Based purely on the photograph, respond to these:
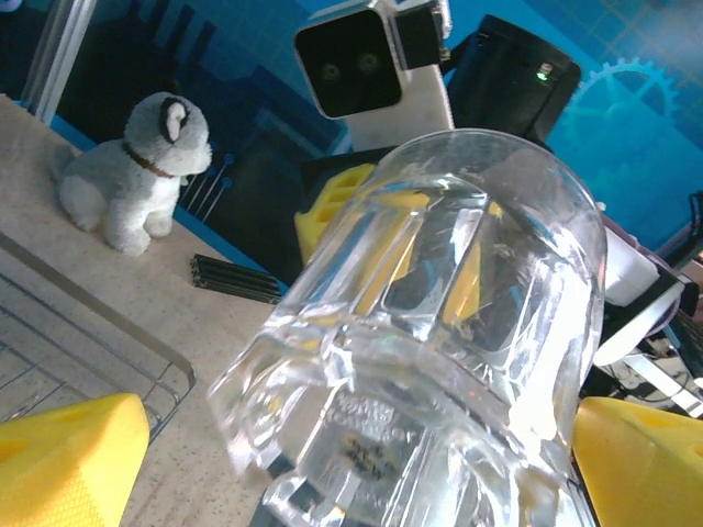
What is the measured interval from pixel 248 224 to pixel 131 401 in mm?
733

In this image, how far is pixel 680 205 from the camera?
65.7cm

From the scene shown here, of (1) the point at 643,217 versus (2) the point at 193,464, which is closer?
(2) the point at 193,464

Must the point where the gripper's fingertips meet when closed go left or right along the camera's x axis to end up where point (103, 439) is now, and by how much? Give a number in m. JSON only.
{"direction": "left", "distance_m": 0.048}

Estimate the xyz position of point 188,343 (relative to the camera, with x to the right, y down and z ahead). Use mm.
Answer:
(-212, 104, 554)

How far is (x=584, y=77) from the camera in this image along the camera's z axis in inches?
24.49

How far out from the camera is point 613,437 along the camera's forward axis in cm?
7.9

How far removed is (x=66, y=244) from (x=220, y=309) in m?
0.218

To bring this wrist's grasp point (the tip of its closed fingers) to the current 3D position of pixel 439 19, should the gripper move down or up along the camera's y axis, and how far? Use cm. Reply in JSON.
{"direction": "up", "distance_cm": 13.0}

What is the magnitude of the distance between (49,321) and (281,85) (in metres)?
0.483

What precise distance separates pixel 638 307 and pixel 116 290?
0.599 m

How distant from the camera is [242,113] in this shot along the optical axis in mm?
733

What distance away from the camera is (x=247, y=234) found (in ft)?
2.649

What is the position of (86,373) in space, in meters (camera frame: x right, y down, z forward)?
(-0.273, 0.114, 0.436)

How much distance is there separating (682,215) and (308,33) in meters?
0.722

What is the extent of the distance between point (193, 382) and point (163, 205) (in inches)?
10.74

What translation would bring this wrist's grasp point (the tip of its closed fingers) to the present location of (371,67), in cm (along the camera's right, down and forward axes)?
(0.7, -11.7, 8.8)

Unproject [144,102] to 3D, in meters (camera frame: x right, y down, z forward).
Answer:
(-0.273, -0.212, 0.560)

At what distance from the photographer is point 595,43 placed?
1.986 ft

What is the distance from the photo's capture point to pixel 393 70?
0.588 ft

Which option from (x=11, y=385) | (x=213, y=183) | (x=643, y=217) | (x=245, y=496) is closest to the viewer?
(x=11, y=385)

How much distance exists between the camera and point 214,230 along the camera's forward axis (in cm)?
81.7

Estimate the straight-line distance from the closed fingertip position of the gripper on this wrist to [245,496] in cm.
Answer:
41.9

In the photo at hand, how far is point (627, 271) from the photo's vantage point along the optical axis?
40.1 centimetres

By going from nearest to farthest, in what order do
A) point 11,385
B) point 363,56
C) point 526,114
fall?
point 363,56, point 526,114, point 11,385

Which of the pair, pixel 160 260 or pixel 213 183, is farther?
pixel 213 183

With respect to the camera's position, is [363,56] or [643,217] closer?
[363,56]
